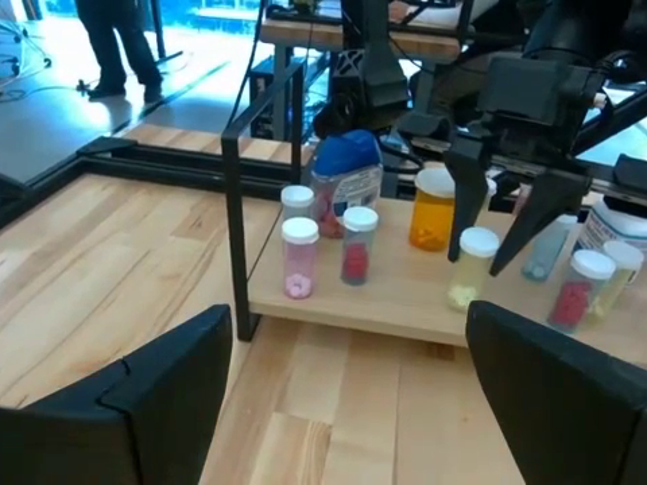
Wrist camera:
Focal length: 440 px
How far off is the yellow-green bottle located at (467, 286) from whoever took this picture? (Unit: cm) Roughly 33.4 cm from the viewpoint.
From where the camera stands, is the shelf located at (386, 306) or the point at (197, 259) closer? The shelf located at (386, 306) is closer to the camera.
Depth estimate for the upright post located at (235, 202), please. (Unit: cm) It's about 29.0 cm away.
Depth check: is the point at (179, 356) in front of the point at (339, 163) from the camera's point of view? yes
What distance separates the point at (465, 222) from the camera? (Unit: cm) Close to 32.7 cm.
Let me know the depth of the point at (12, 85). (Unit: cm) The point at (12, 85) sits about 336.8 cm away.
